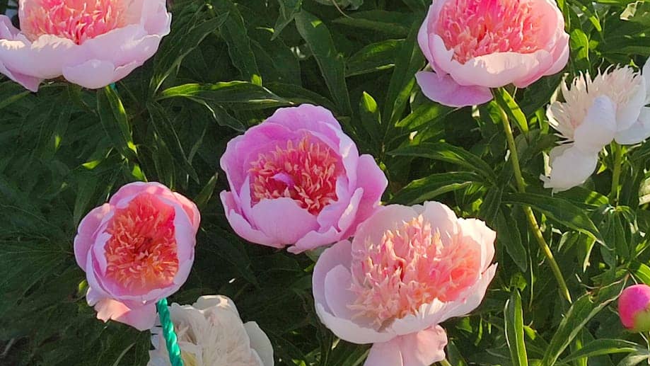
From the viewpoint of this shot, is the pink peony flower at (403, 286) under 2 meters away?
yes
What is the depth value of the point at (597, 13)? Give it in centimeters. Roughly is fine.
approx. 148 centimeters
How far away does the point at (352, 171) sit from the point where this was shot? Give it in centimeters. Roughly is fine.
approx. 118 centimeters
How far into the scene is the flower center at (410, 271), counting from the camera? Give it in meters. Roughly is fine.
approx. 1.13 meters
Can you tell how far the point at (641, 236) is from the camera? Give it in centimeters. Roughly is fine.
approx. 141 centimeters
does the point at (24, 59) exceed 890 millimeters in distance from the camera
yes
